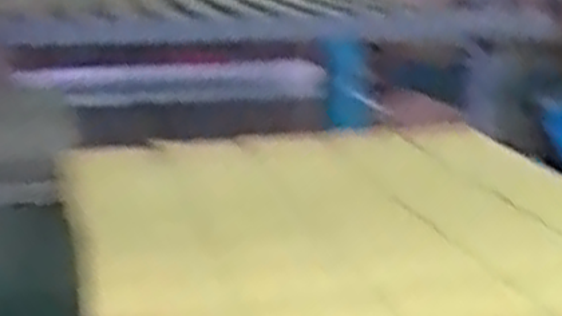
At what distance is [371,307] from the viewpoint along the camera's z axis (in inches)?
41.20

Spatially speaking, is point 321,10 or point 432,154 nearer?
point 432,154

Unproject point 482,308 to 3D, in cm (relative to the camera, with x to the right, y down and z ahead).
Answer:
(21.8, 16.4, 104.9)

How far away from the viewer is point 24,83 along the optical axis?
263.5 centimetres

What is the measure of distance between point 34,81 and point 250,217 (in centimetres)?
117.3

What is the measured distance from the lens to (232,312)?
106.2 cm

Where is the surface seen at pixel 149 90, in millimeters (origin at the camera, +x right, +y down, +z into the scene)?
(-372, -192, 2897)

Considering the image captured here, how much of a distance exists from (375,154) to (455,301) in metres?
0.679

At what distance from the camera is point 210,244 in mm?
1302

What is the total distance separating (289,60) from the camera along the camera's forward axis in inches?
115.50

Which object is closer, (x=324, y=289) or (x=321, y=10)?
(x=324, y=289)

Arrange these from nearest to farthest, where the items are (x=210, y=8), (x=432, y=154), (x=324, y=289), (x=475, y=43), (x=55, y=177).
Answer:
(x=324, y=289) < (x=432, y=154) < (x=55, y=177) < (x=210, y=8) < (x=475, y=43)

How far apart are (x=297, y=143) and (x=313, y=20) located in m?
0.582

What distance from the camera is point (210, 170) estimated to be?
5.687 ft

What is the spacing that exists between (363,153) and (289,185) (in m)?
0.147

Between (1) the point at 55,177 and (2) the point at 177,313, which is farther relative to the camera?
(1) the point at 55,177

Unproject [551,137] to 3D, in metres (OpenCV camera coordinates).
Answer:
(0.605, -0.048, 2.159)

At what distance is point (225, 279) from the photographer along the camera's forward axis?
1153mm

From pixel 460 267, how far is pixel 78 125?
1.893 m

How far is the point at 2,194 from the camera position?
74.11 inches

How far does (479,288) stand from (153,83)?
75.43 inches

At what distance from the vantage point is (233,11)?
211.2cm

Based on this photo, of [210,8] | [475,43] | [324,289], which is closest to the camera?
[324,289]
